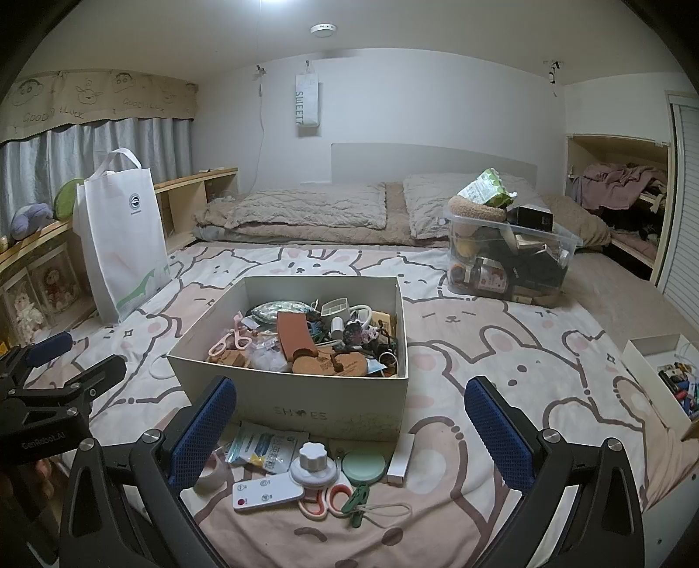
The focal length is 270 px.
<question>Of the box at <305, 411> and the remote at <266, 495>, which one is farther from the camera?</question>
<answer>the box</answer>
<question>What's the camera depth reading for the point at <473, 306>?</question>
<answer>approx. 0.607 m</answer>
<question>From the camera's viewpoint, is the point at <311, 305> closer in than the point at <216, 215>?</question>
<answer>yes</answer>
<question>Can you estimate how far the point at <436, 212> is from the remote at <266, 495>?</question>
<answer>approx. 1.035 m</answer>
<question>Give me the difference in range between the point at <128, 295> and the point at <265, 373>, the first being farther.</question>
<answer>approx. 0.251 m</answer>
